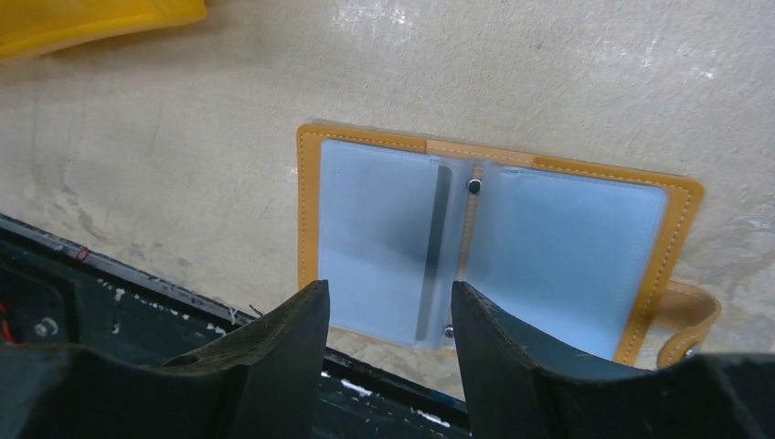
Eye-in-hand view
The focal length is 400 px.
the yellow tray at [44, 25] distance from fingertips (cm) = 17.3
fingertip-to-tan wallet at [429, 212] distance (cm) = 4.1
